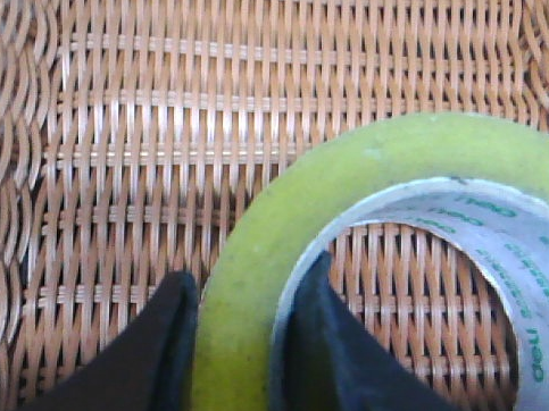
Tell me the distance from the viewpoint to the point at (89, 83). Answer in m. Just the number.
0.187
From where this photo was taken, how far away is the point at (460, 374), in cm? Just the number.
17.7
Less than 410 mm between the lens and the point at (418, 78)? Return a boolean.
true
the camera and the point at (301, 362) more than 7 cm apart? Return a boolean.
true
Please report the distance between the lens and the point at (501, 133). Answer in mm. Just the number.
126
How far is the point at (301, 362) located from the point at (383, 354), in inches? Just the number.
0.7
